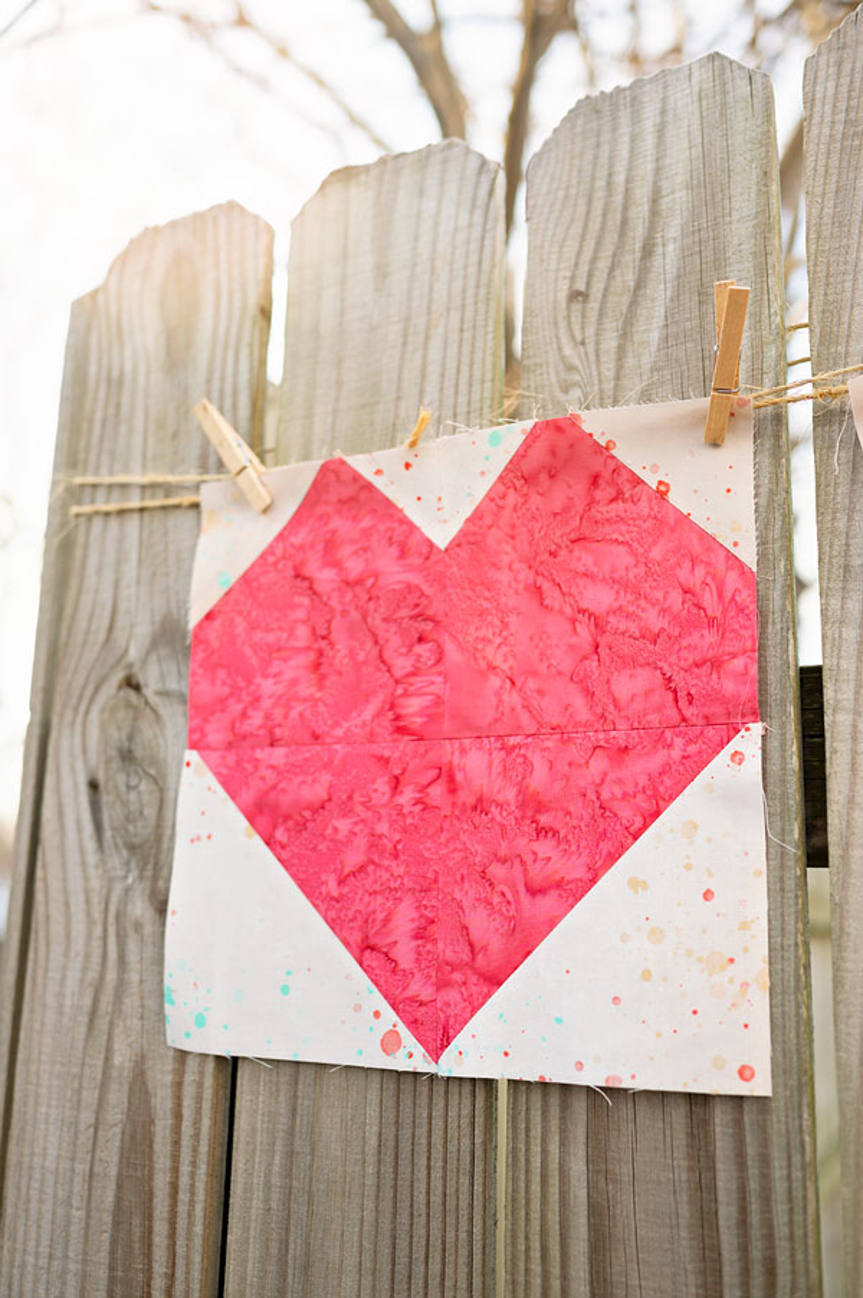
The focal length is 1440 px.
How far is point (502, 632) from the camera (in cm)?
72.6
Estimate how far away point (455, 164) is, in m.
0.81
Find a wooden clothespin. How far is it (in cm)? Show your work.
Position in the image: (727, 356)
Edges: (717, 445), (734, 281)
Apparent span = sqrt((734 - 717)**2 + (445 - 281)**2) = 165 px
Real span ~ 7.6 cm
Distance = focal length * real span / apparent span = 1440 * 7.6 / 165 = 66.3 cm
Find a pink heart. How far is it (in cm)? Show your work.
Position in the image: (469, 708)
Edges: (292, 872), (681, 514)
Apparent span = sqrt((681 - 292)**2 + (872 - 514)**2) = 529 px
Real span ~ 26.5 cm
Distance = focal length * real span / apparent span = 1440 * 26.5 / 529 = 72.1 cm
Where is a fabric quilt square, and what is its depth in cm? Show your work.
Position in the image: (482, 763)
Edges: (413, 1068), (563, 418)
Apparent span = sqrt((563 - 413)**2 + (1068 - 418)**2) = 667 px
Real span ~ 33.3 cm
Distance = focal length * real span / apparent span = 1440 * 33.3 / 667 = 71.9 cm
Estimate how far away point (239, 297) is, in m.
0.86
